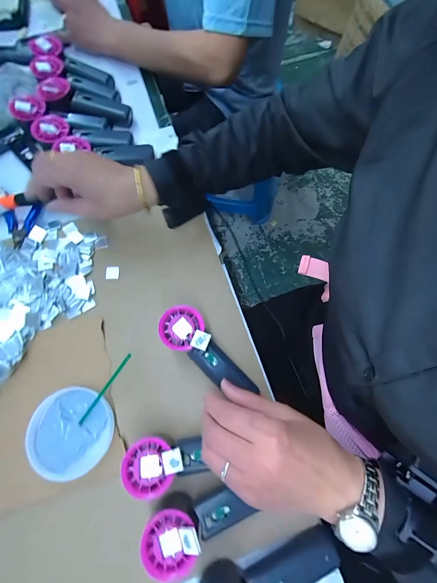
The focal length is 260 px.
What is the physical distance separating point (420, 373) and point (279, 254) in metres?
1.08

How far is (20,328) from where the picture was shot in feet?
1.19

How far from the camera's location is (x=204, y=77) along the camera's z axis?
0.54 metres

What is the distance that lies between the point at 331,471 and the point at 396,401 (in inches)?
3.08

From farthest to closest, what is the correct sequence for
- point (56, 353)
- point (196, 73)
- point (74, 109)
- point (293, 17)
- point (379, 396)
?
point (293, 17)
point (196, 73)
point (74, 109)
point (56, 353)
point (379, 396)

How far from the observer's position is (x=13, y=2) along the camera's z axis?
0.58 meters

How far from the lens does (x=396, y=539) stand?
20.5 cm

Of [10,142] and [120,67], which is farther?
[120,67]

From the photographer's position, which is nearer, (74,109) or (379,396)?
(379,396)

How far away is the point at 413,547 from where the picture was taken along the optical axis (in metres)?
0.20

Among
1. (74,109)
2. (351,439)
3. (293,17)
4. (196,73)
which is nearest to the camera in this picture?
(351,439)

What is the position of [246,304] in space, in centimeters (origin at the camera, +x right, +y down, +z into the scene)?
(12.2, 5.7, 114.0)

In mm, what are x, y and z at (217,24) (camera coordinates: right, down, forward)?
(-2, -473, 466)

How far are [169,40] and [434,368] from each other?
66.1cm

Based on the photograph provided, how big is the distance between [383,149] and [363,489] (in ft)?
0.90

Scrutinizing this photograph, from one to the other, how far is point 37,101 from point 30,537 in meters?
0.76

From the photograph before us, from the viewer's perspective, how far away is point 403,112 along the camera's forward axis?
0.613 feet

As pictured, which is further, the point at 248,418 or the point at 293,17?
the point at 293,17

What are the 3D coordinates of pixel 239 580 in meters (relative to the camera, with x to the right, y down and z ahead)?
(0.022, 0.308, 0.280)

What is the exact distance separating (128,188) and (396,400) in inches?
13.82

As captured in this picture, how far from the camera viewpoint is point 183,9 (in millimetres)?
595

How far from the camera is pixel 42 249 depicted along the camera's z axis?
0.42 meters

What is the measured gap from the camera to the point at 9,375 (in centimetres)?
35.3
